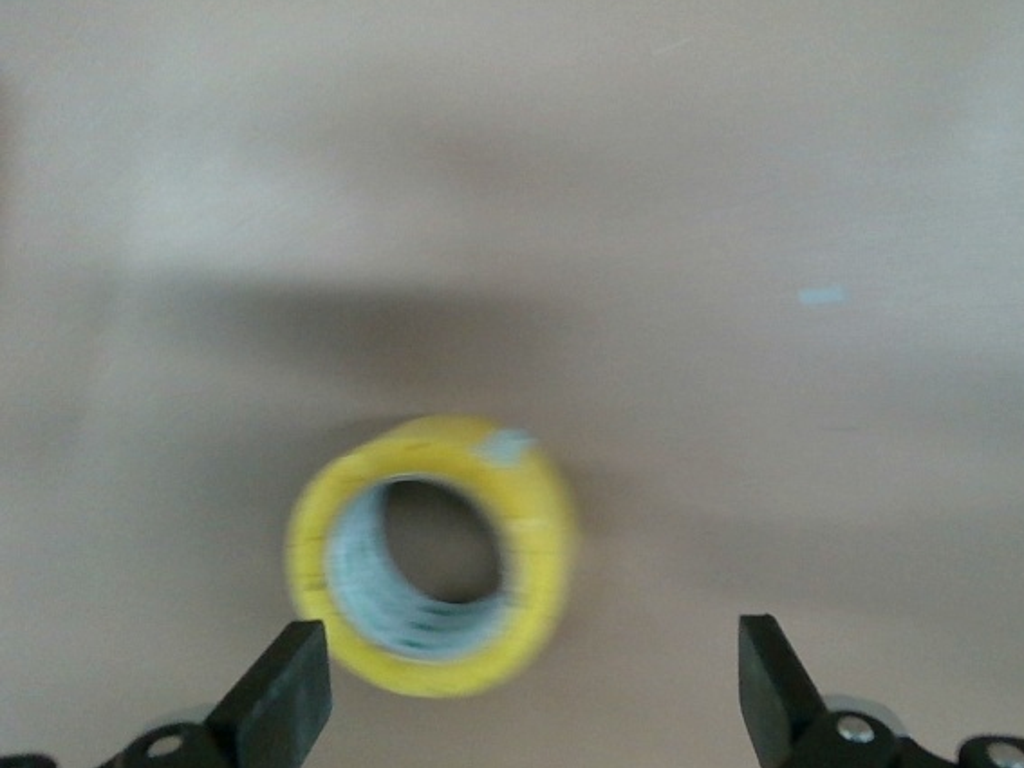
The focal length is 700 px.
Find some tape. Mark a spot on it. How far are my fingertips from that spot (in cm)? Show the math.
Where the fingertips would meet: pixel (535, 627), depth ≈ 16.4 cm
Tape: pixel (410, 642), depth ≈ 28.5 cm
Ahead = object depth − fingertip depth = 28.5 − 16.4 = 12.1 cm
Right of the fingertips ≈ -5.9 cm
Down from the fingertips ≈ 5.1 cm
Total distance = √(ahead² + right² + down²) = √(12.1² + (-5.9)² + 5.1²) = 14.4 cm
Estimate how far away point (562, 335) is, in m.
0.307
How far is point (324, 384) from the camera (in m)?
0.322
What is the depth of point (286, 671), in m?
0.127
